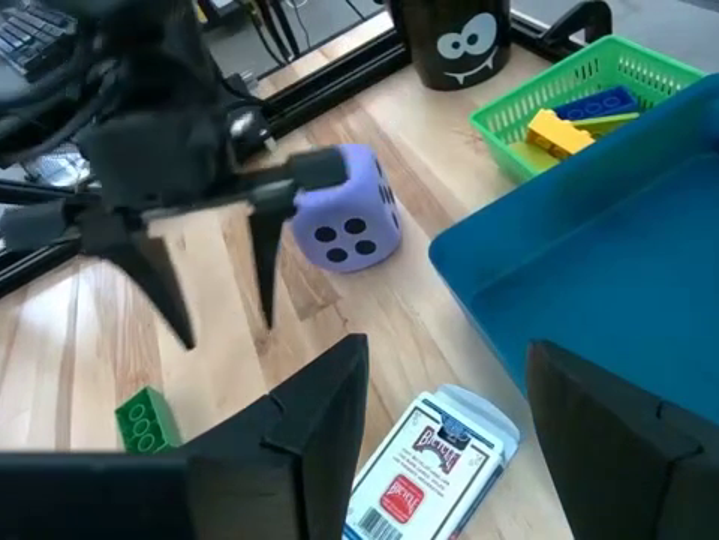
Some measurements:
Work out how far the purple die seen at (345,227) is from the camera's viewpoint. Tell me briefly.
Depth: 38.7 cm.
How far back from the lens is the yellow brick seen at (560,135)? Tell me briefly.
Somewhere near 37.0 cm.
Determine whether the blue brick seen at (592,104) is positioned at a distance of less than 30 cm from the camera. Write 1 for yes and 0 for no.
0
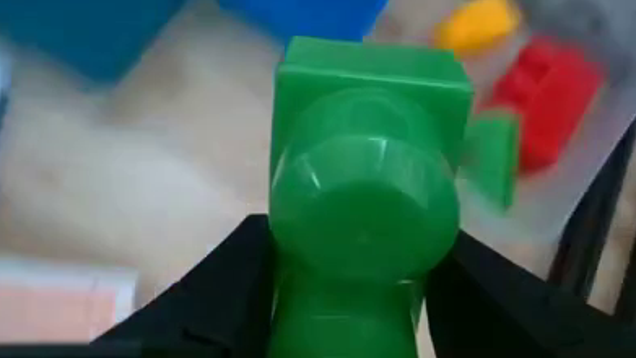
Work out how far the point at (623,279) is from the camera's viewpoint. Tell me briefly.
Depth: 38.6 cm.
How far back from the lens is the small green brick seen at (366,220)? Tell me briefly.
Somewhere near 7.8 cm.
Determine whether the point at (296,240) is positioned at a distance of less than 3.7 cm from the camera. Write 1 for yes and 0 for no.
0
